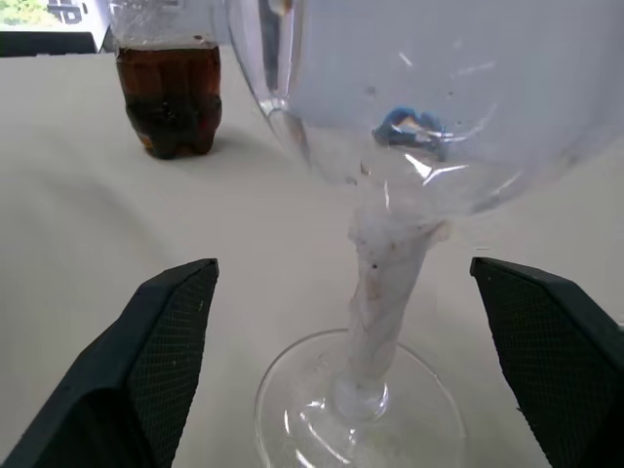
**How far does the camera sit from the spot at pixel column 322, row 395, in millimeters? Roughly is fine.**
127 mm

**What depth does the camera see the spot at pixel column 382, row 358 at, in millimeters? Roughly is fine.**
113 mm

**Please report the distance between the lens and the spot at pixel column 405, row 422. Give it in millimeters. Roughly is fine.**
121 mm

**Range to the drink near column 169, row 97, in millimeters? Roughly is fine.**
252 mm

